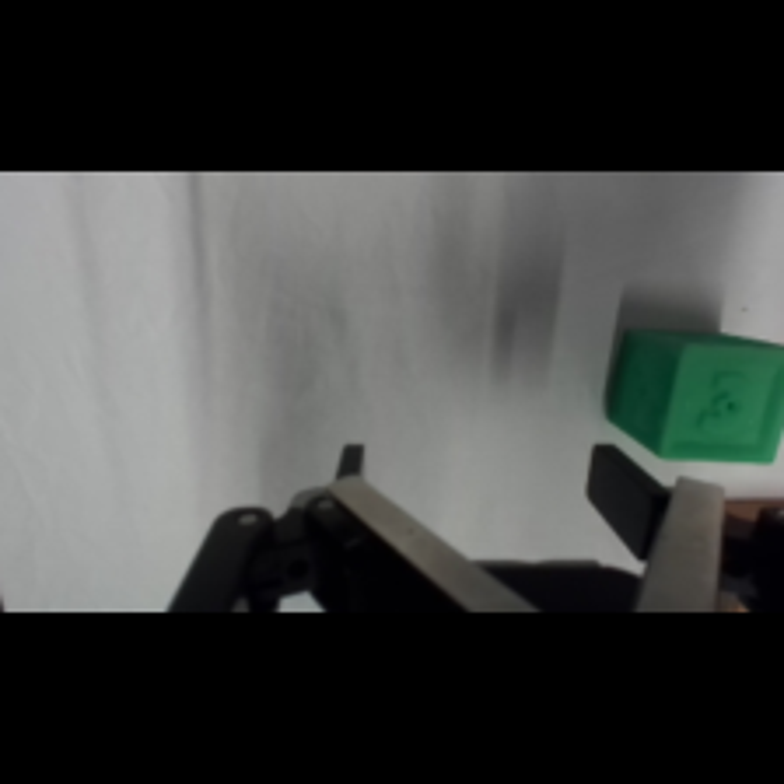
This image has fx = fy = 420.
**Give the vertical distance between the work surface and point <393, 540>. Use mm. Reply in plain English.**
Point <393, 540> is 160 millimeters above the work surface.

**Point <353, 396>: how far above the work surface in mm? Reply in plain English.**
Relative to the work surface, the height of point <353, 396> is 0 millimeters.

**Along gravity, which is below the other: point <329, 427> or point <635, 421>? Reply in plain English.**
The one that's lower is point <329, 427>.

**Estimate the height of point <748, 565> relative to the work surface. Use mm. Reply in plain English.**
Point <748, 565> is 150 millimeters above the work surface.

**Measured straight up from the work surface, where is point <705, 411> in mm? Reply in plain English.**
Measured up from the work surface, point <705, 411> is at 47 millimeters.

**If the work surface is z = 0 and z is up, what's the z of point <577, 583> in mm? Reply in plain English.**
Relative to the work surface, the height of point <577, 583> is 166 millimeters.

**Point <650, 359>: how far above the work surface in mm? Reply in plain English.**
Relative to the work surface, the height of point <650, 359> is 28 millimeters.

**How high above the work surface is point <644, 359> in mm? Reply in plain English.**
Measured up from the work surface, point <644, 359> is at 24 millimeters.

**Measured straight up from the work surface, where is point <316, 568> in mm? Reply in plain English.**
Measured up from the work surface, point <316, 568> is at 146 millimeters.

